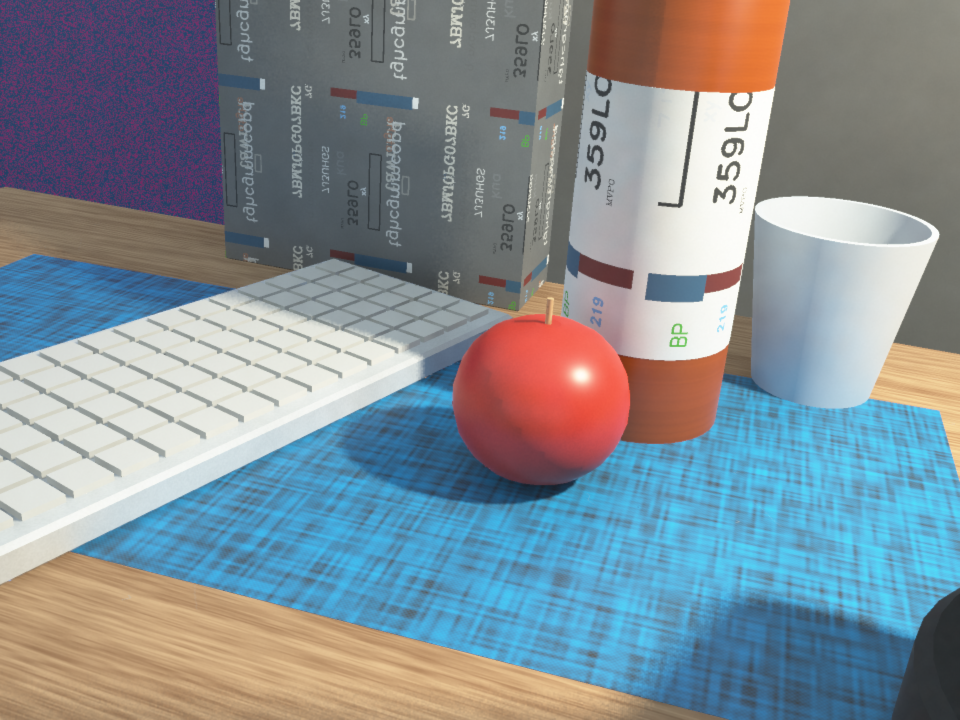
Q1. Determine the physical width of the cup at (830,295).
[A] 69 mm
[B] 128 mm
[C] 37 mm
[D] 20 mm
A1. [A] 69 mm

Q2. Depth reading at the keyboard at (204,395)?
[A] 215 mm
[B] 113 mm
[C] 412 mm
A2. [C] 412 mm

